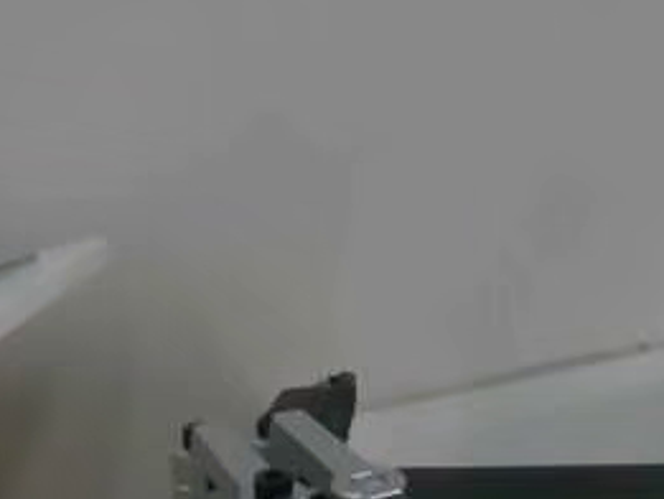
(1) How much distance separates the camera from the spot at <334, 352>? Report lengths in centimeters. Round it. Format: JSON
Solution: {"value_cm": 73}
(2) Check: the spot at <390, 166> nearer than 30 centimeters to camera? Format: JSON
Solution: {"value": false}
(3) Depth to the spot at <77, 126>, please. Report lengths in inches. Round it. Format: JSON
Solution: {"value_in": 28}
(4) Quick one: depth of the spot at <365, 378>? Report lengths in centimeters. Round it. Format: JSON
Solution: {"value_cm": 73}
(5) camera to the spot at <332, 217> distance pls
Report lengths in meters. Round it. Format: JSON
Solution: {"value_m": 0.69}
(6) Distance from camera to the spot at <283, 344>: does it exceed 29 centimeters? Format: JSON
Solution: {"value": true}
